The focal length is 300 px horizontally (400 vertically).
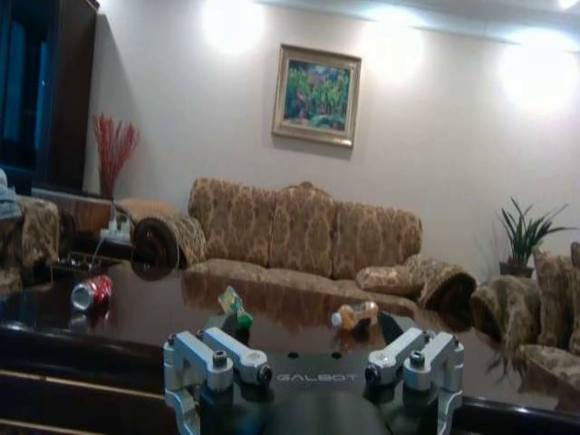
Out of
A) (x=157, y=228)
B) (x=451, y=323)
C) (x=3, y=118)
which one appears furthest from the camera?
(x=3, y=118)

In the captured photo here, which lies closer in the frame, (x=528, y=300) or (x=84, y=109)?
(x=528, y=300)

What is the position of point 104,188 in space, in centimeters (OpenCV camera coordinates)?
(-173.1, -23.0, 266.9)

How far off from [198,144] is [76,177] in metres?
1.167

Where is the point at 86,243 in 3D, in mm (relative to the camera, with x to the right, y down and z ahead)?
(-1455, 115, 2045)

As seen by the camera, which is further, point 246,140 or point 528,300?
point 246,140

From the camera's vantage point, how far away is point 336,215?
8.578 feet

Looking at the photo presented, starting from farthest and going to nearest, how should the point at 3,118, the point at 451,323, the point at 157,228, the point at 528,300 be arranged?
the point at 3,118 → the point at 157,228 → the point at 528,300 → the point at 451,323

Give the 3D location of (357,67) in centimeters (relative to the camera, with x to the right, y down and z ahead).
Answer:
(62.0, -112.3, 285.0)

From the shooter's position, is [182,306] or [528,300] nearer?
[182,306]

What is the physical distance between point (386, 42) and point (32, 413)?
313.8 centimetres

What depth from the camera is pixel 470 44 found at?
286.3cm

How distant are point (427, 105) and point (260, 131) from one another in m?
1.647

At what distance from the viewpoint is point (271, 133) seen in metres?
2.881

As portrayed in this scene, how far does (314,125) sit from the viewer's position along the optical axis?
2.894 m

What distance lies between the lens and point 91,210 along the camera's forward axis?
2.132 m

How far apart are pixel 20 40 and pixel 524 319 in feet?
13.134

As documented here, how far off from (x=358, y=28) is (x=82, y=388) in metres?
2.988

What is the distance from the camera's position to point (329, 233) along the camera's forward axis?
8.438 feet

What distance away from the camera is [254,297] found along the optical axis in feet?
4.084

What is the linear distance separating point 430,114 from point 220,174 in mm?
2109

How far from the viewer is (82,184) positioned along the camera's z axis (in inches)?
111.68

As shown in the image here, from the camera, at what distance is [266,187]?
288.7 cm
